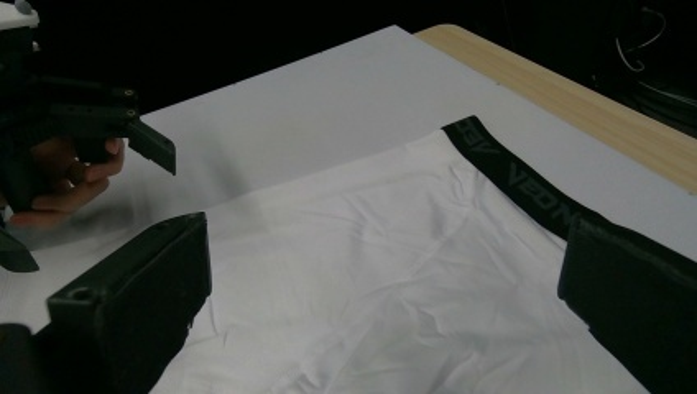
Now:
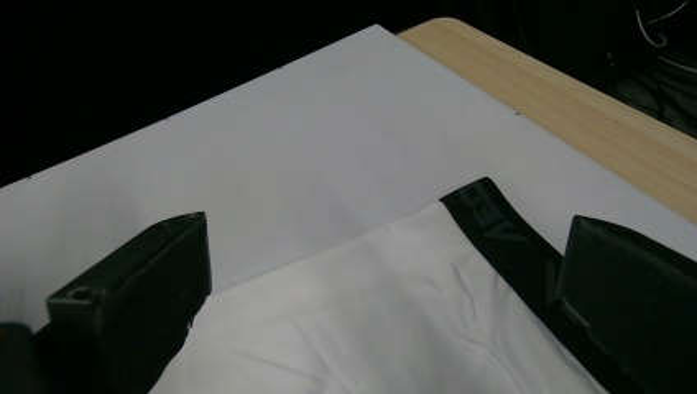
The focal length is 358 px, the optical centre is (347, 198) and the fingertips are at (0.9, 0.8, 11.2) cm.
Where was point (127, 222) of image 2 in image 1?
[212, 147]
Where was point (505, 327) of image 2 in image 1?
[482, 197]
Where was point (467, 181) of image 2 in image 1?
[460, 118]
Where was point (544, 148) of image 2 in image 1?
[516, 103]
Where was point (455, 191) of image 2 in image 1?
[452, 123]
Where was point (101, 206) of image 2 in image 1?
[191, 137]
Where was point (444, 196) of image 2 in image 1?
[444, 126]
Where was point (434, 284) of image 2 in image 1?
[436, 176]
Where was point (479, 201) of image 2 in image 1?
[467, 129]
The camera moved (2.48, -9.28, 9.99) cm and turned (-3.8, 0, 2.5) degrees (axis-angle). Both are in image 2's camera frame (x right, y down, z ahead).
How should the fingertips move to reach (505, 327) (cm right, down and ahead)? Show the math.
In image 1: (482, 197)
Lens distortion: small
Corrected for the turn = (482, 197) rotated by (3.8, 0, -2.5) degrees = (482, 167)
Disparity in y = 167 - 327 = -160 px
Pixels from centre = 167 - 198 = -31 px
Depth = (focal length * move down - pixels from centre * move ahead) / disparity = (358 * (-9.28) - (-31) * 9.99) / (-160) = (-3322.24 - (-309.69)) / (-160) = -3012.55 / (-160) = 18.8 cm
Right of the camera ~ 8.4 cm
Down from the camera ~ 6.9 cm
Offset = (right, down, depth) - fingertips = (8.4, 6.9, 18.8) - (0.9, 0.8, 11.2) = (7.5, 6.1, 7.6) cm
Between the fingers? no
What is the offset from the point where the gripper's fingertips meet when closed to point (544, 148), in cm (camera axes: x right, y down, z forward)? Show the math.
In image 1: (516, 103)
Lens distortion: small
Corrected for the turn = (516, 103) rotated by (3.8, 0, -2.5) degrees = (515, 70)
Disparity in y = 70 - 148 = -78 px
Pixels from centre = 70 - 198 = -128 px
Depth = (focal length * move down - pixels from centre * move ahead) / disparity = (358 * (-9.28) - (-128) * 9.99) / (-78) = (-3322.24 - (-1278.72)) / (-78) = -2043.52 / (-78) = 26.2 cm
Right of the camera ~ 14.6 cm
Down from the camera ~ -3.7 cm
Offset = (right, down, depth) - fingertips = (14.6, -3.7, 26.2) - (0.9, 0.8, 11.2) = (13.7, -4.5, 15.0) cm
Between the fingers? no
